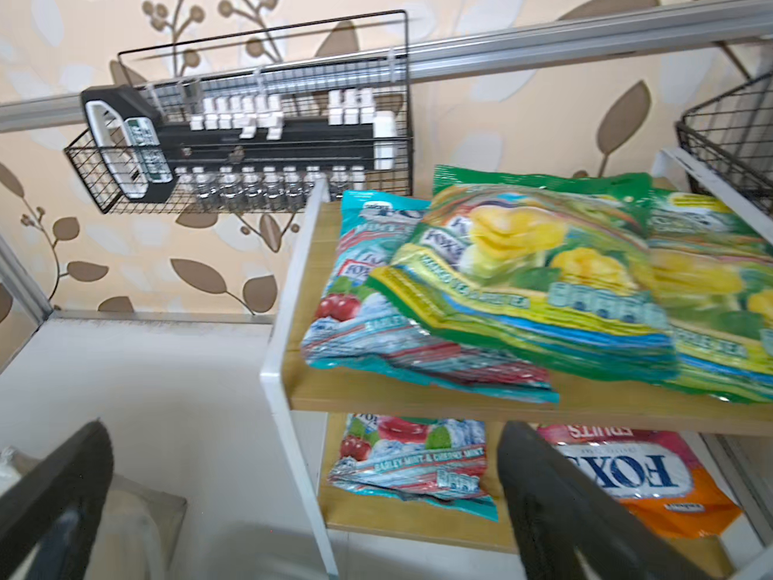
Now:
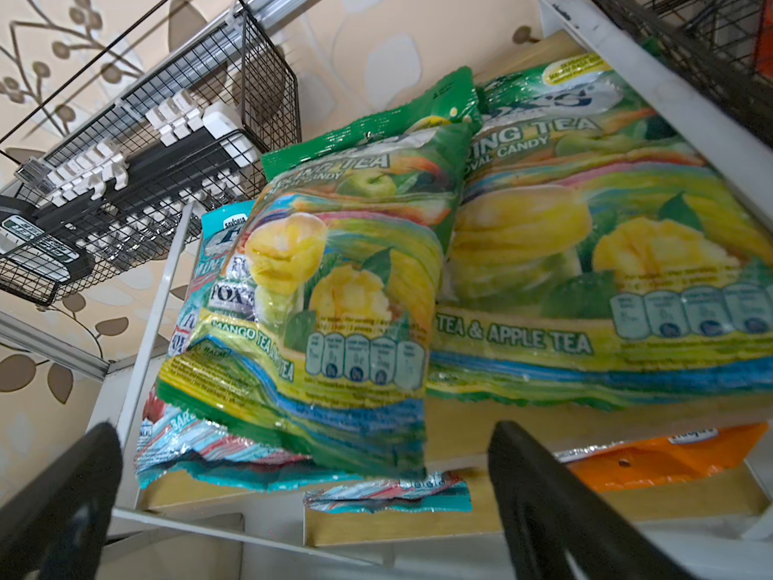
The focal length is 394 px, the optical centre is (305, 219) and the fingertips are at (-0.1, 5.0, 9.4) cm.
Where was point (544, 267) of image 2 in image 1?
[711, 300]
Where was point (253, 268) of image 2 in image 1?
[472, 231]
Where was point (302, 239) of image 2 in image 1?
[537, 223]
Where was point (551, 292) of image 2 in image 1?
[717, 315]
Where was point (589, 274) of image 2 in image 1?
[744, 312]
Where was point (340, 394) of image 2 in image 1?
[588, 321]
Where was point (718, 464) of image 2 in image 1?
[705, 530]
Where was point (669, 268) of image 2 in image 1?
out of view
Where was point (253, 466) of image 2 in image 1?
[443, 376]
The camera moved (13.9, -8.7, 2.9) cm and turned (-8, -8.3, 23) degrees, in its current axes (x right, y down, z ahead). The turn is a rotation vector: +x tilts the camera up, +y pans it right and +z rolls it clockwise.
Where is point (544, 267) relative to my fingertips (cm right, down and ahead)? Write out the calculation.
Same point in image 1: (711, 300)
Lens distortion: small
Without the rotation = (711, 300) rotated by (8, 8.3, -23) degrees = (843, 45)
Disparity in x = 843 - 544 = 299 px
Pixels from centre = 843 - 305 = 538 px
Depth = (focal length * move right - pixels from centre * move ahead) / disparity = (394 * 13.9 - 538 * 2.9) / 299 = (5476.6 - 1560.2) / 299 = 3916.4 / 299 = 13.1 cm
Right of the camera = (x - centre x) * depth / focal length = (544 - 305) * 13.1 / 394 = 7.9 cm
Down from the camera = (y - centre y) * depth / focal length = (267 - 219) * 13.1 / 394 = 1.6 cm
Offset = (right, down, depth) - fingertips = (7.9, 1.6, 13.1) - (-0.1, 5.0, 9.4) = (8.0, -3.4, 3.7) cm
Is that point where the fingertips would close? no
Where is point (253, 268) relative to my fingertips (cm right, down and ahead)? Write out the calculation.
Same point in image 1: (472, 231)
Lens distortion: small
Without the rotation = (472, 231) rotated by (8, 8.3, -23) degrees = (525, 91)
Disparity in x = 525 - 253 = 272 px
Pixels from centre = 525 - 305 = 220 px
Depth = (focal length * move right - pixels from centre * move ahead) / disparity = (394 * 13.9 - 220 * 2.9) / 272 = (5476.6 - 638) / 272 = 4838.6 / 272 = 17.8 cm
Right of the camera = (x - centre x) * depth / focal length = (253 - 305) * 17.8 / 394 = -2.3 cm
Down from the camera = (y - centre y) * depth / focal length = (268 - 219) * 17.8 / 394 = 2.2 cm
Offset = (right, down, depth) - fingertips = (-2.3, 2.2, 17.8) - (-0.1, 5.0, 9.4) = (-2.2, -2.8, 8.4) cm
Is that point where the fingertips would close? no
